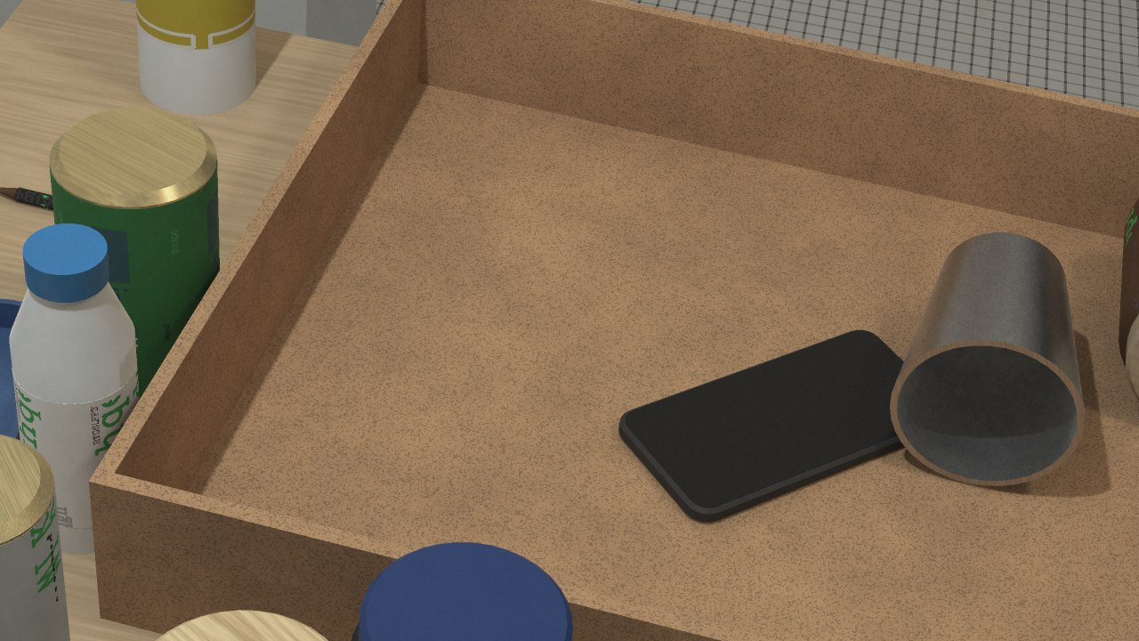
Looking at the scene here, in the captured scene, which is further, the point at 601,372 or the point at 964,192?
the point at 964,192

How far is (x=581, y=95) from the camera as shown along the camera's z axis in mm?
1050

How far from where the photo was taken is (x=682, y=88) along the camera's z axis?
103.2 centimetres

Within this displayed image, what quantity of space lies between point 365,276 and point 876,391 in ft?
0.798

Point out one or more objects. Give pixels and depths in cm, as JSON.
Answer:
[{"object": "cup", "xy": [992, 388], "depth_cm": 90.7}]

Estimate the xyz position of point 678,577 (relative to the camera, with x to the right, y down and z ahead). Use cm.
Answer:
(4.4, 10.5, 81.8)

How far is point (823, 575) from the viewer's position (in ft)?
2.711

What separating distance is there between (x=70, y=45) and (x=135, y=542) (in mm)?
413

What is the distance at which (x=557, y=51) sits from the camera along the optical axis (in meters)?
1.036

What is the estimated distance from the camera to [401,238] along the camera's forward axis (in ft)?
3.177

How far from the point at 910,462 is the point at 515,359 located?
0.182 metres

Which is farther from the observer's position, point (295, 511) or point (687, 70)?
point (687, 70)

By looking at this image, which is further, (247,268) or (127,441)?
(247,268)

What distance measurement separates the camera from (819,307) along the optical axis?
3.145 feet

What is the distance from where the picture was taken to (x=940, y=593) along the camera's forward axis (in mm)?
825

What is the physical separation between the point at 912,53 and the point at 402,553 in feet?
6.372

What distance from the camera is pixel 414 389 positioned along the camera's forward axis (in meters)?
0.888

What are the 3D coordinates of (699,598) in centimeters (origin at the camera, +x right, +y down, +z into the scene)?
(5.3, 11.2, 81.0)
